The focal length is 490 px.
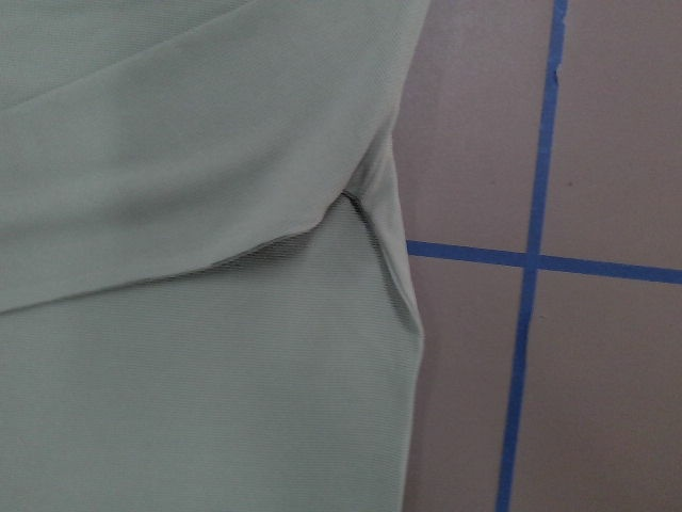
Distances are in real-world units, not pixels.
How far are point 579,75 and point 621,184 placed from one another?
0.084m

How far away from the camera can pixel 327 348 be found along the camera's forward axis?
1.108ft

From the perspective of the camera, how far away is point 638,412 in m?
0.348

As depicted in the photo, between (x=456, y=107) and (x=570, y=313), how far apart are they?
0.166 meters

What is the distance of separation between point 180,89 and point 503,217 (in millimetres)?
236

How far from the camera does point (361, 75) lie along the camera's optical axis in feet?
1.130

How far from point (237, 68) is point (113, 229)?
0.447ft

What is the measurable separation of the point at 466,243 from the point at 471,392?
10.3 cm

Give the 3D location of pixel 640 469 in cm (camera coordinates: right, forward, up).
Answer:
(21.2, 34.7, -15.3)

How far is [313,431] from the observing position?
0.334 metres

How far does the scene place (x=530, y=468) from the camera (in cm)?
34.3

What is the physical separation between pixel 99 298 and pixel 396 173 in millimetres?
218

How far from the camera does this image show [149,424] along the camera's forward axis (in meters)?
0.325

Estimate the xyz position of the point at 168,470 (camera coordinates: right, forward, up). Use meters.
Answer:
(-0.115, 0.326, -0.143)

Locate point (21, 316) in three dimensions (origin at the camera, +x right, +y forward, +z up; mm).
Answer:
(-212, 325, -41)

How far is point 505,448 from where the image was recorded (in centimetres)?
34.3

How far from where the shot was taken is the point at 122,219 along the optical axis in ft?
1.076

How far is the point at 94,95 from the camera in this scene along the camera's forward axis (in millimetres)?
329
